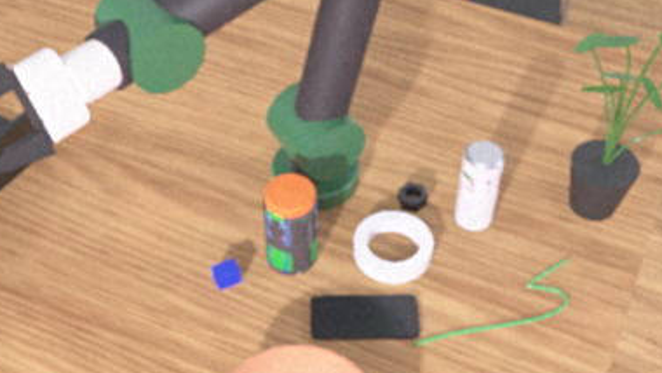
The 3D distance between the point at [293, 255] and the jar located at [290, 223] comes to 0.07 meters.
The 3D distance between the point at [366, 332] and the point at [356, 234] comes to 0.15 meters.
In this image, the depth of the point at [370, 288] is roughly 1.28 meters.
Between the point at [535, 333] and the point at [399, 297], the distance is 0.18 meters.
